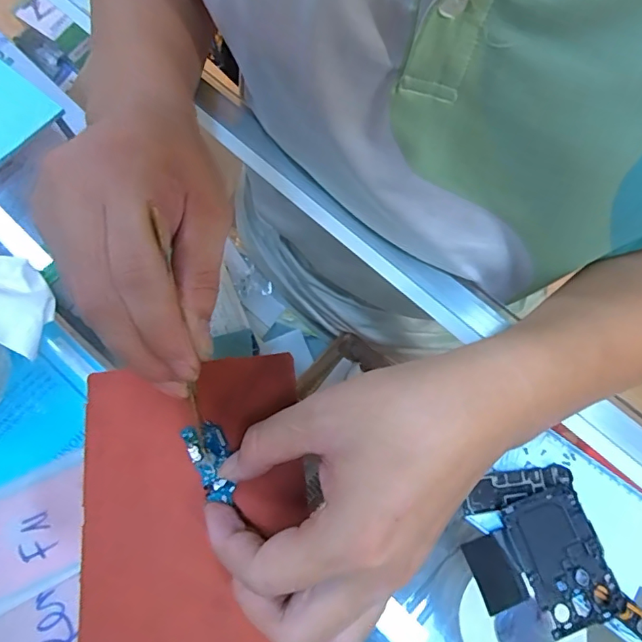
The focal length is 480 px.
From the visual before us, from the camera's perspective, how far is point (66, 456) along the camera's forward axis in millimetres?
375

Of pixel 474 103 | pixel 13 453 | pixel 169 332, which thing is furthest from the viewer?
pixel 13 453

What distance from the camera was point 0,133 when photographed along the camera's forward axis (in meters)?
0.353

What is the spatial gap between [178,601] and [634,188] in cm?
28.8

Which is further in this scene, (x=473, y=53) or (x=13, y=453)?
(x=13, y=453)

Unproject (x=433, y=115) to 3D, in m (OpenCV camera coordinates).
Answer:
(0.055, -0.101, 0.237)

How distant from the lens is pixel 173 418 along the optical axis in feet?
0.856

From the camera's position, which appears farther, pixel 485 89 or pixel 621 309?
pixel 621 309

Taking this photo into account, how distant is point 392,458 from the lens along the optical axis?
0.640 feet

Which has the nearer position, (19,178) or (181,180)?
(181,180)

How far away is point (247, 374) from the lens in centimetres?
27.1

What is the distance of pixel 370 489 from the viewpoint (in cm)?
19.0

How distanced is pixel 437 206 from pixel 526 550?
0.678 feet

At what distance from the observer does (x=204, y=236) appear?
219mm

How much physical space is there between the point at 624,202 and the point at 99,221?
234mm

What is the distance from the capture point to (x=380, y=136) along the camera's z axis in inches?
10.28

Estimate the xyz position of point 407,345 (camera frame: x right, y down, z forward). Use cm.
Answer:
(9.8, 2.8, 55.0)

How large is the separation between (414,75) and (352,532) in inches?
7.85

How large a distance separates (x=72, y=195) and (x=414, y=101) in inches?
6.32

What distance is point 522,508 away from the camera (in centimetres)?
28.3

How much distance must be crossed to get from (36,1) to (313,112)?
939 millimetres

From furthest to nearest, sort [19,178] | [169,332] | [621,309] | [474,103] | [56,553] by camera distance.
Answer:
[19,178] → [56,553] → [621,309] → [474,103] → [169,332]

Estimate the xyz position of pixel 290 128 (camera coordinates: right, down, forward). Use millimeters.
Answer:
(-20, -125, 313)
